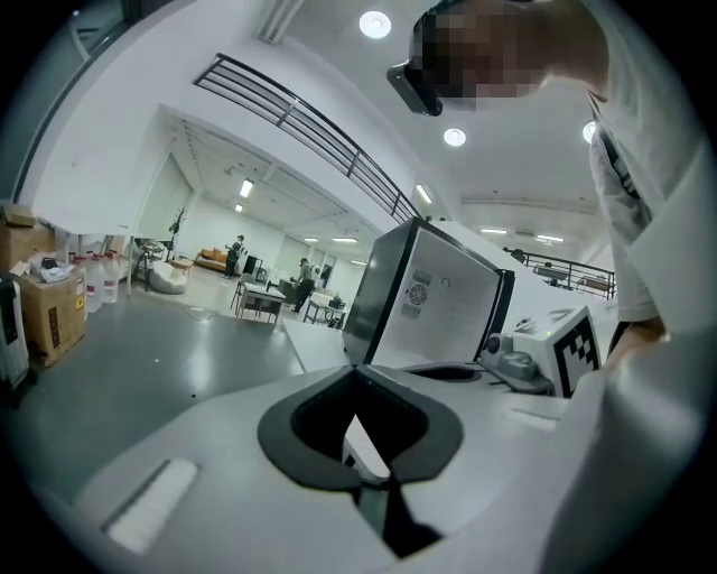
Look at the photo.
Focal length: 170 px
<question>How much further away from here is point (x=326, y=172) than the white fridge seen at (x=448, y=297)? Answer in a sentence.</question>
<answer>From the camera, point (x=326, y=172) is more distant than the white fridge seen at (x=448, y=297) by 1.8 m.</answer>
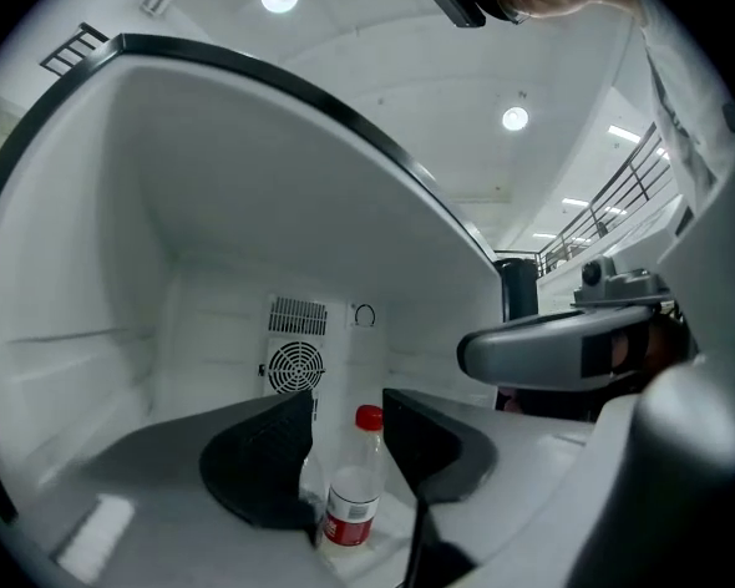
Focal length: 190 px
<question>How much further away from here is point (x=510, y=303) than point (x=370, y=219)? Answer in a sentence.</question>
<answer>From the camera, point (x=510, y=303) is more distant than point (x=370, y=219) by 0.1 m.</answer>
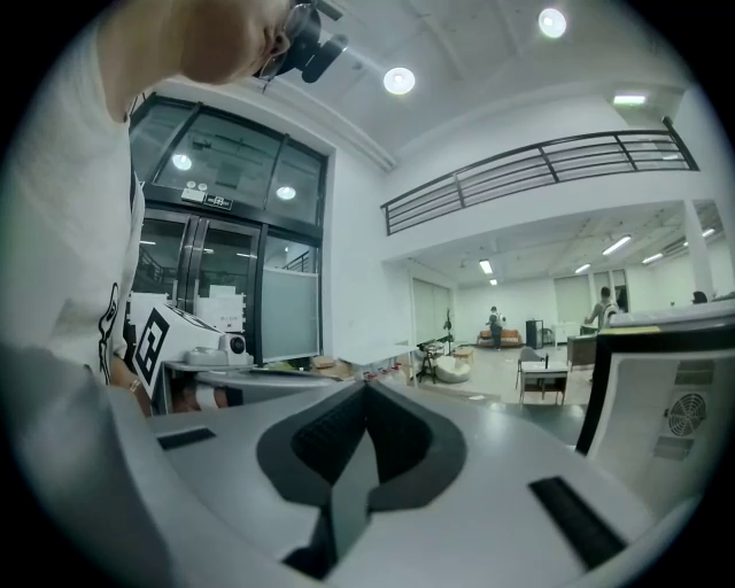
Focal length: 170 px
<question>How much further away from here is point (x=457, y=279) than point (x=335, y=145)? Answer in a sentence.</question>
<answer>From the camera, point (x=457, y=279) is more distant than point (x=335, y=145) by 3.4 m.</answer>
